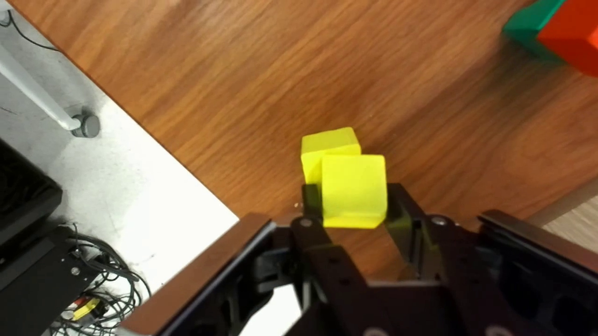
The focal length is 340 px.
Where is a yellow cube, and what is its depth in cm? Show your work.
Pixel: (353, 173)
Opposite edges: (354, 155), (354, 227)
Span in the image = 227 − 155 = 72 px
Real span ≈ 3.5 cm
Distance from the camera = focal length × real span ÷ span in the image = 340 × 3.5 ÷ 72 = 16.5 cm
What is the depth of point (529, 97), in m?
0.183
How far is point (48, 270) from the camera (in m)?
1.029
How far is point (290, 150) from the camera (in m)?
0.203
